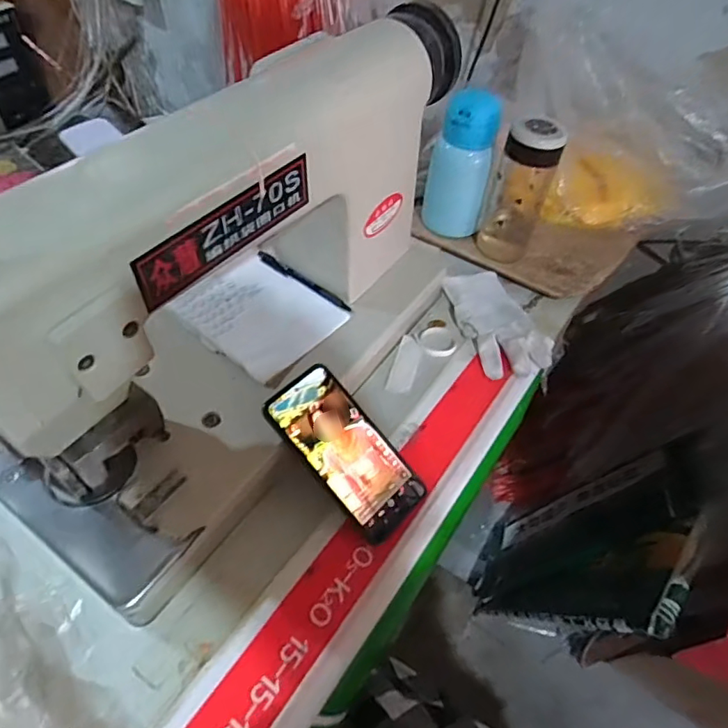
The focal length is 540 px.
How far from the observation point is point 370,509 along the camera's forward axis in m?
0.493

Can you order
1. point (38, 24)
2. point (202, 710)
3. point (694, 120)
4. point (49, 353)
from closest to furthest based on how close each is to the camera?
1. point (49, 353)
2. point (202, 710)
3. point (694, 120)
4. point (38, 24)

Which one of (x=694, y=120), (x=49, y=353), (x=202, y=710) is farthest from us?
(x=694, y=120)

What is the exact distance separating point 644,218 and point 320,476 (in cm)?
58.7

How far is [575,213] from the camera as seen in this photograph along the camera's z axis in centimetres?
73.5

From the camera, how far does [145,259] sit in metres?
0.335

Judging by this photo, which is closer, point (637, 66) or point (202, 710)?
point (202, 710)

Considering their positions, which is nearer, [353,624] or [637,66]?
[353,624]

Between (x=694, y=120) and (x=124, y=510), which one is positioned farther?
(x=694, y=120)

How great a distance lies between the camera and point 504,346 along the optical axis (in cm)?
63.1

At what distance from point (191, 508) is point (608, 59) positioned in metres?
0.847

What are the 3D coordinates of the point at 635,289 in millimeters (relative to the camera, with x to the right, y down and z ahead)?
(528, -146, 1046)

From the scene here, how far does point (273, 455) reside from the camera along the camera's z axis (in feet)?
1.622

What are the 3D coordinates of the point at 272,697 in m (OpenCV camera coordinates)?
(-0.071, 0.260, 0.418)

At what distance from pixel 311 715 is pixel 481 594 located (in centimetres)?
81.0

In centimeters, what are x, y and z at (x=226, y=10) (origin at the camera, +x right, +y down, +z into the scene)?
(-24.4, -62.8, 95.4)

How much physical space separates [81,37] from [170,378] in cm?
140.5

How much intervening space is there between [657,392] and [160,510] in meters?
0.852

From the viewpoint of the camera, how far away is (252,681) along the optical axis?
0.425 m

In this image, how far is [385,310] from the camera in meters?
0.598

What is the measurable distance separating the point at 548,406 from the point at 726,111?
603 mm

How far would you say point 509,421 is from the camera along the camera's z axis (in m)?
0.589

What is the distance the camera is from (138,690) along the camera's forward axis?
415mm
